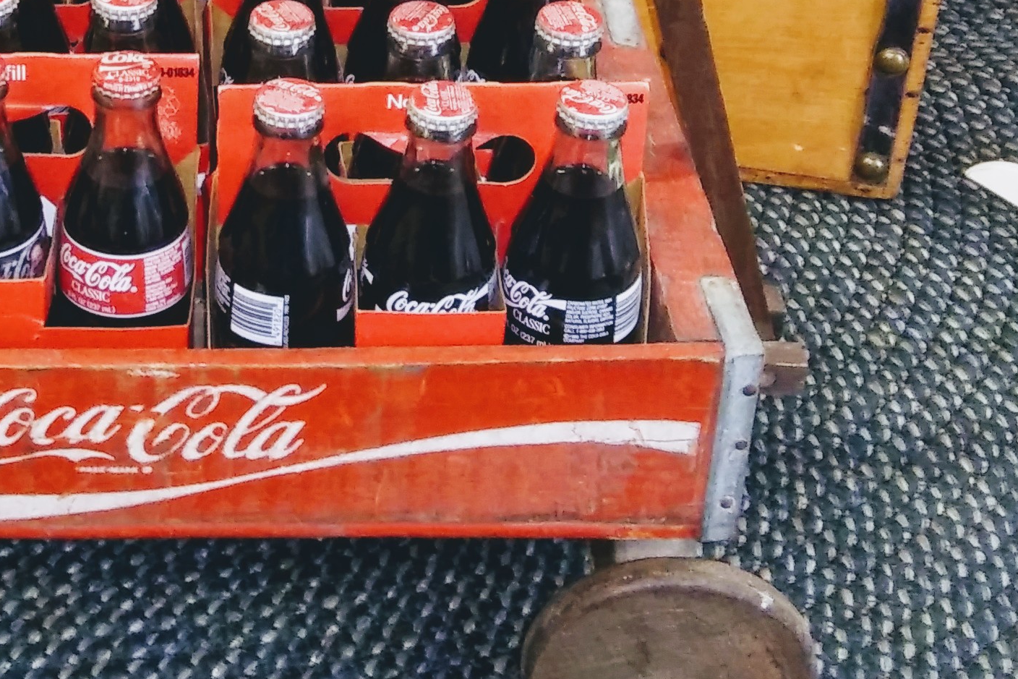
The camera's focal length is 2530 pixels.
Question: For my lab report, what is the width of the coca-cola glass bottle at (124, 213) in mm? Leave out the unit.
Answer: 58

Question: How far away does the coca-cola glass bottle at (124, 213) sit from the point where this was shot in mm? Leave out the unit.
Answer: 1191

